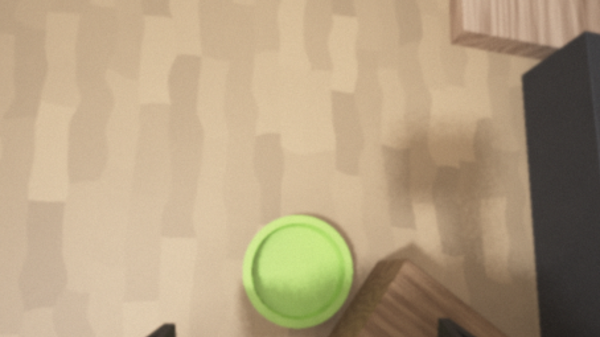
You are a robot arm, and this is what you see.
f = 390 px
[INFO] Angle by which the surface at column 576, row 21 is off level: 0 deg
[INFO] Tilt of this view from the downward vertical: 18 deg
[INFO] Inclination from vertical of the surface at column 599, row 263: 0 deg
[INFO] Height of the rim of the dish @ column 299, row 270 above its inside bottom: 0.8 cm
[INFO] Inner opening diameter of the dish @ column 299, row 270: 4.3 cm
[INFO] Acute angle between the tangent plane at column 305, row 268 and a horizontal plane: 0 deg
